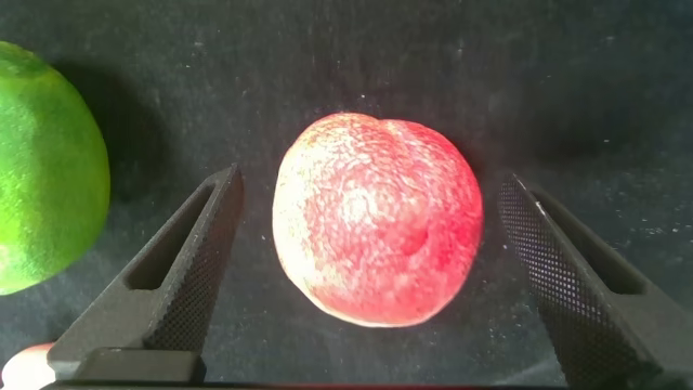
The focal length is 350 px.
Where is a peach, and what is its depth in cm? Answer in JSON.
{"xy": [376, 220], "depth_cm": 7.8}
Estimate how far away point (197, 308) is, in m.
0.092
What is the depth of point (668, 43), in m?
0.118
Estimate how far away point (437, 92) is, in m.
0.127
